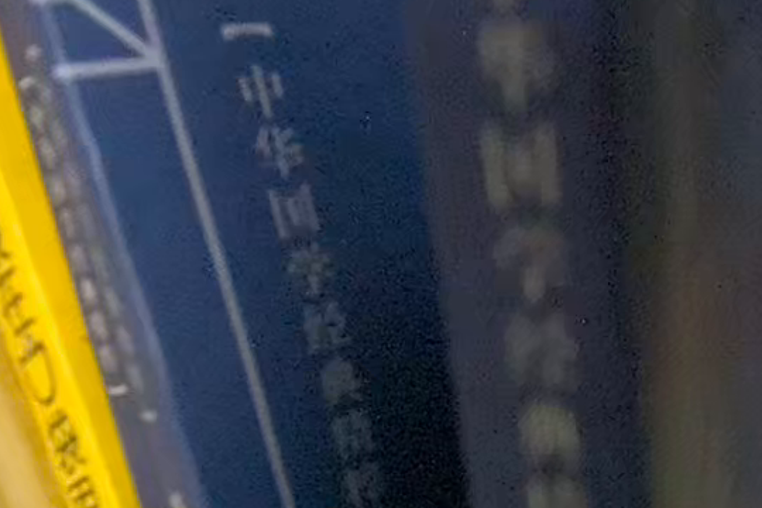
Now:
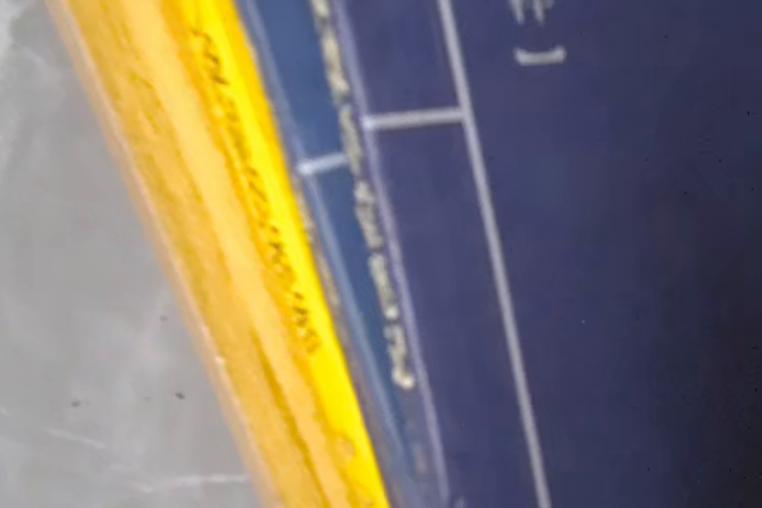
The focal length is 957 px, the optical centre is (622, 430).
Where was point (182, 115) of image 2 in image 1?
[17, 478]
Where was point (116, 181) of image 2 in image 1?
out of view
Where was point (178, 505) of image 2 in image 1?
out of view
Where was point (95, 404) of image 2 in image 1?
out of view
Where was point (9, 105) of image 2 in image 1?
out of view
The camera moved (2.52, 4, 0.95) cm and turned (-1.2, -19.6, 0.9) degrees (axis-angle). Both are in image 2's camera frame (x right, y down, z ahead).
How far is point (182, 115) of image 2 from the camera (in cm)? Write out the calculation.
In image 1: (17, 478)
Lens distortion: small, but non-square pixels can throw off triangulation
Estimated depth ≈ 11.7 cm
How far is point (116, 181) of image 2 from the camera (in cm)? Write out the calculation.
In image 1: out of view, so can't triangulate
Estimated depth ≈ 14.7 cm
